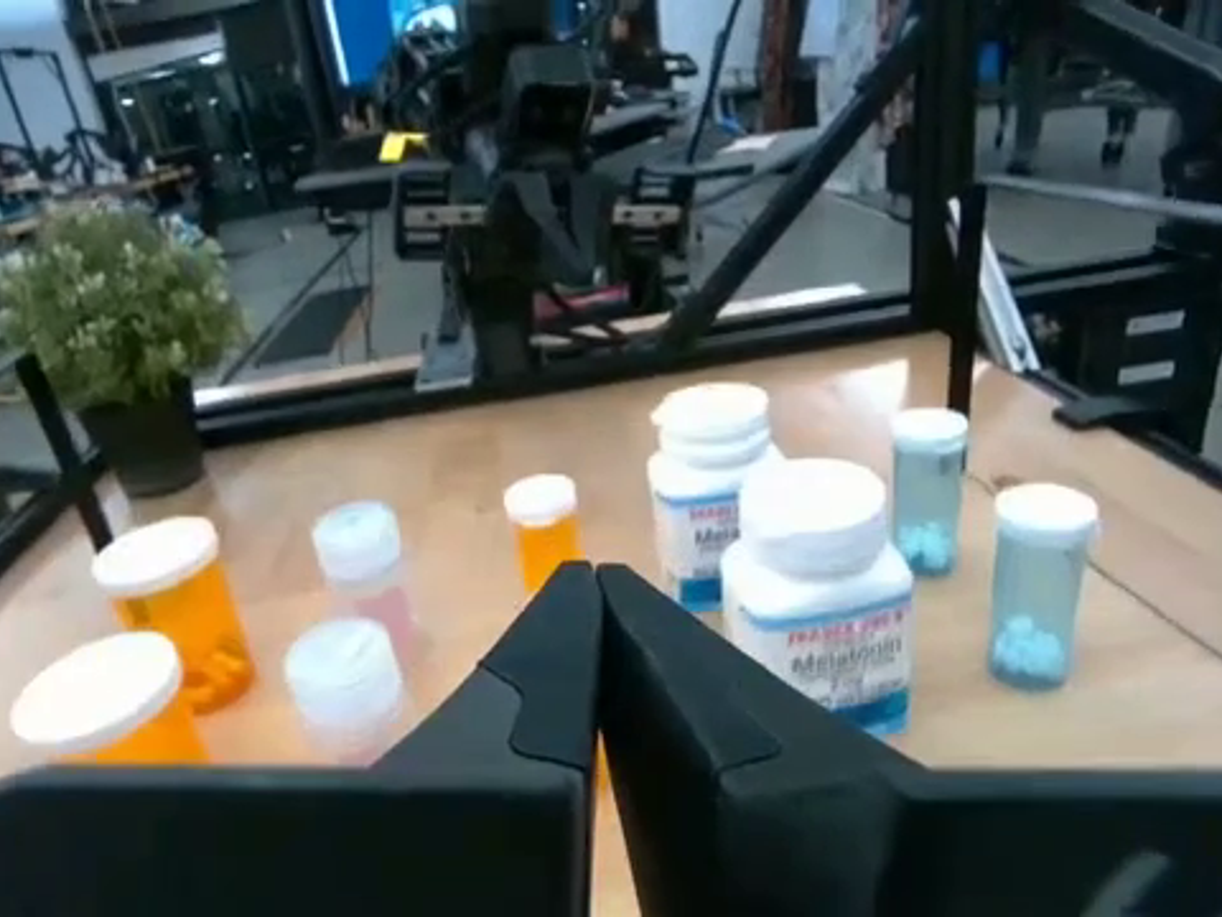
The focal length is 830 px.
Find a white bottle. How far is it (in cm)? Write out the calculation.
Location: (818, 574)
Endpoints: (726, 596), (910, 596)
Size in the image = 910 − 726 = 184 px
Physical size ≈ 5.0 cm
Depth = focal length × physical size ÷ size in the image = 830 × 5.0 ÷ 184 = 22.6 cm
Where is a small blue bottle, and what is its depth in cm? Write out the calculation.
Location: (930, 429)
Endpoints: (929, 408), (929, 574)
Size in the image = 574 − 408 = 166 px
Physical size ≈ 6.5 cm
Depth = focal length × physical size ÷ size in the image = 830 × 6.5 ÷ 166 = 32.5 cm
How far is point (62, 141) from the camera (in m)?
4.46
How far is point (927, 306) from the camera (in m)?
0.69
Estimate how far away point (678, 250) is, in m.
0.54
